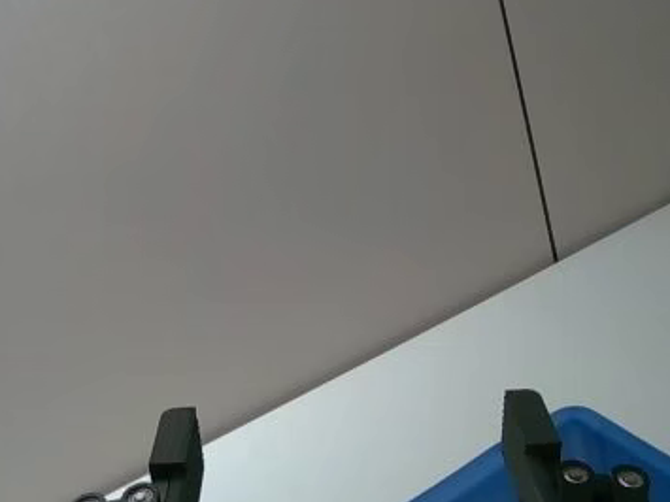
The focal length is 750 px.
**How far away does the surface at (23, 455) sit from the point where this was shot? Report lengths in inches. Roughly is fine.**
21 in or so.

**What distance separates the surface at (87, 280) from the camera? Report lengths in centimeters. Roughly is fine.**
Approximately 53 cm.

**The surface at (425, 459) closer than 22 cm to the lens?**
nope

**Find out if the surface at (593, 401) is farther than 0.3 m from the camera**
yep

